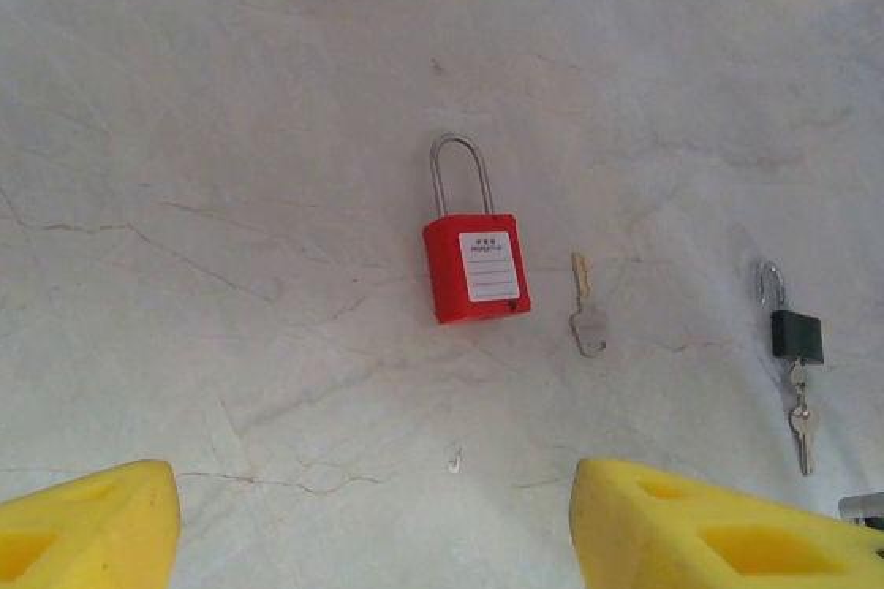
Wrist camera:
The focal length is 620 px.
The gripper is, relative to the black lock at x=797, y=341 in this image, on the left.
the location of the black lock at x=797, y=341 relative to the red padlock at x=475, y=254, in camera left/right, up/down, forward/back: 8.4 in right, 2.0 in down and 4.0 in forward
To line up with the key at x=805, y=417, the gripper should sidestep right.
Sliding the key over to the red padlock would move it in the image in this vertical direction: up.
